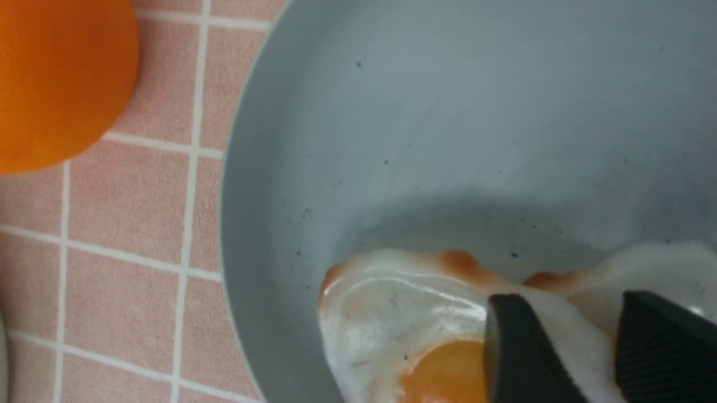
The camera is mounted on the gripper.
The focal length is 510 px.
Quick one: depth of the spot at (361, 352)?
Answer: Its depth is about 13 centimeters.
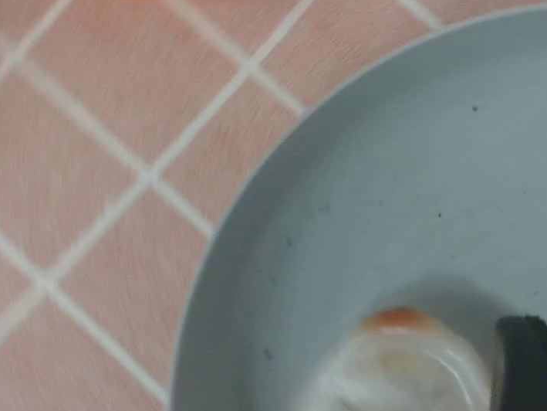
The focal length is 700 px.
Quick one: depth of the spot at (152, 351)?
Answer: Its depth is about 19 centimeters.
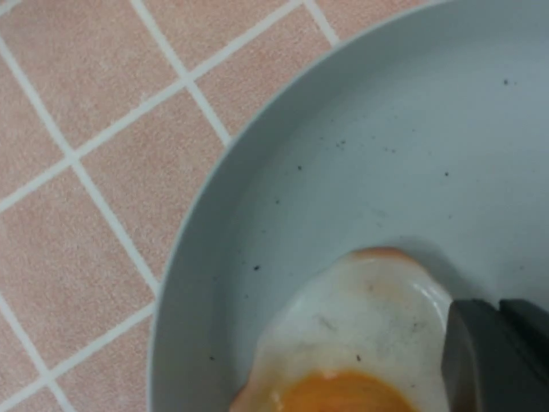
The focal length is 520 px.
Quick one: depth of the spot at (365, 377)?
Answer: Its depth is about 14 centimeters.
